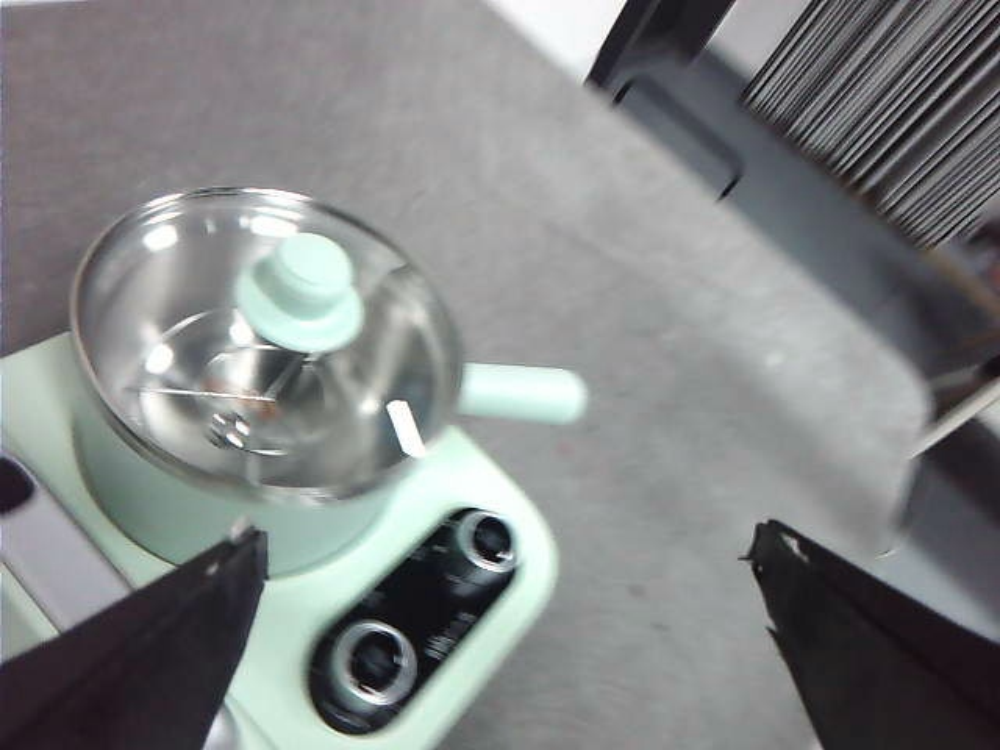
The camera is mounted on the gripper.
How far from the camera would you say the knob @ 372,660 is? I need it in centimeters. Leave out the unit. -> 30.4
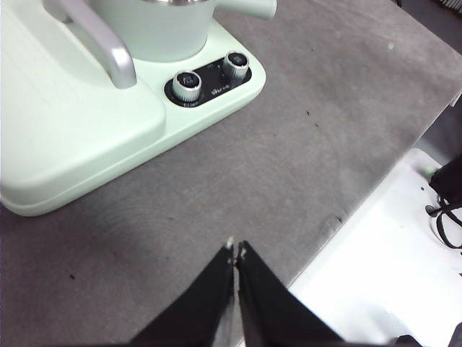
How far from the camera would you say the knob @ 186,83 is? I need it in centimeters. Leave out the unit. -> 37.8
